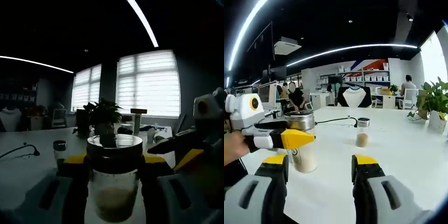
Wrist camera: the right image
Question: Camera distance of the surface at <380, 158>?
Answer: 33 centimetres from the camera.

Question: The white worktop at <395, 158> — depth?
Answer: Its depth is about 30 centimetres.

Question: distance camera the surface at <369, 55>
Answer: The camera is 446 centimetres from the surface at <369, 55>.

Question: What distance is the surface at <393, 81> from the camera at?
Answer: 409 centimetres from the camera.

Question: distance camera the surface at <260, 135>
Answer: The depth is 11 centimetres.

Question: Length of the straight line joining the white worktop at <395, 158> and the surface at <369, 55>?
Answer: Around 549 centimetres.

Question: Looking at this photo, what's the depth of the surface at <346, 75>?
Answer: 521 centimetres.

